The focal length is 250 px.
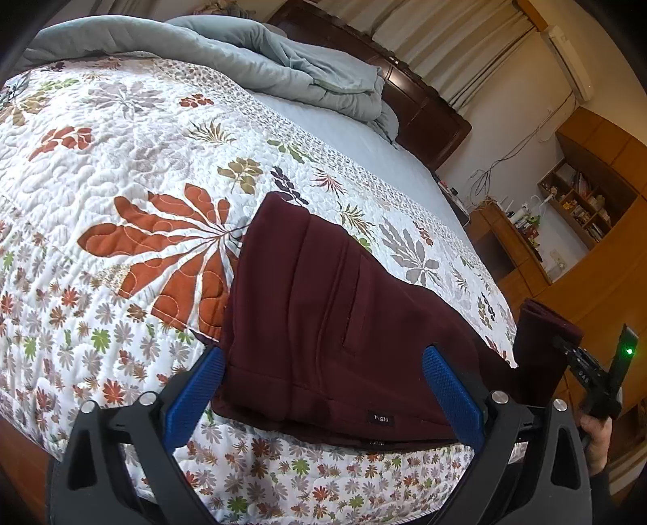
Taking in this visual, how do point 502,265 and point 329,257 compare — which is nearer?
point 329,257

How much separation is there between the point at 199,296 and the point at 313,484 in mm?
161

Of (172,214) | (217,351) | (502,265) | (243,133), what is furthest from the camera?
(502,265)

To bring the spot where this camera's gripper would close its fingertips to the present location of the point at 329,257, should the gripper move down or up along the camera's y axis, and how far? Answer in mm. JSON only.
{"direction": "up", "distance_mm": 49}

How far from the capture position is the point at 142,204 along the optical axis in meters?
0.16

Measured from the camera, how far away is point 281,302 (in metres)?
0.17

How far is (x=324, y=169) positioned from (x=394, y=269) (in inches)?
10.41

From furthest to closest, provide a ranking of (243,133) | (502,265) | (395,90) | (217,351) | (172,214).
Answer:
(502,265) > (395,90) > (243,133) > (172,214) > (217,351)

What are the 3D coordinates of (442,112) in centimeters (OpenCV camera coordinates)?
(94.9, -129.6, 148.3)

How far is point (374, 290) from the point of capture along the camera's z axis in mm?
239

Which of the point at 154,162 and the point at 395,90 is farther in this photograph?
the point at 395,90

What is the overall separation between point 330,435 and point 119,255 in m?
0.19

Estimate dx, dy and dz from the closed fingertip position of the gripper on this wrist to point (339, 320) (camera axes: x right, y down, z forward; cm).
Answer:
(1.3, 0.2, 6.4)

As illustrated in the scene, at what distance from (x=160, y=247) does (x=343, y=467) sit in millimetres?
221

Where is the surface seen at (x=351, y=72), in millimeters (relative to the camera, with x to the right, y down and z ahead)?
(138, -1002, 914)

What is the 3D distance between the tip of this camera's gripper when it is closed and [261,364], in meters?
0.04

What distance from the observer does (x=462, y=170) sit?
1.91 metres

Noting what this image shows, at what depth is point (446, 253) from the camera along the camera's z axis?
0.60m

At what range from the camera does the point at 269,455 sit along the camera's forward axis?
13.1 cm

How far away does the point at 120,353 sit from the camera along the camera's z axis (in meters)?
0.10

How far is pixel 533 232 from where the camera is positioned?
1.94 metres

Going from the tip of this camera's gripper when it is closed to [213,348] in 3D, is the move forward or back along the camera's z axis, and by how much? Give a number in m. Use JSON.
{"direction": "back", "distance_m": 0.034}

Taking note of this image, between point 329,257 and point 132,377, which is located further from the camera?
point 329,257

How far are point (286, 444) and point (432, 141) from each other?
2130 mm

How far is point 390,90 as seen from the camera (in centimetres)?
141.2

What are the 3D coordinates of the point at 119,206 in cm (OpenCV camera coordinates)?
(-16.3, -5.5, 14.2)

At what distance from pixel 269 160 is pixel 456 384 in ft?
1.26
